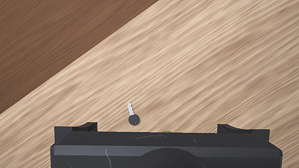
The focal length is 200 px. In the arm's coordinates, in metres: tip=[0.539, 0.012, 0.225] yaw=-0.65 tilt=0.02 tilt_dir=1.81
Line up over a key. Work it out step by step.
Key: pixel (132, 116)
Going straight down, the gripper lands at: (153, 94)
Error right in the image ≈ -0.036 m
Error up in the image ≈ -0.040 m
Image right, in the arm's axes = (cos(yaw), sin(yaw)) = (cos(-0.65), sin(-0.65)) = (0.796, -0.605)
Image up, in the arm's axes = (-sin(yaw), cos(yaw)) = (0.605, 0.796)
Move = error right * image right + error up * image up = -0.036 * (0.796, -0.605) + (-0.040) * (0.605, 0.796) = (-0.053, -0.010) m
New position = tip + move = (0.539, 0.012) + (-0.053, -0.010) = (0.486, 0.002) m
Length of the move = sqrt((-0.053)^2 + (-0.010)^2) = 0.054 m
Lined up before the move (within 0.02 m)? 0.054 >= 0.02, so no
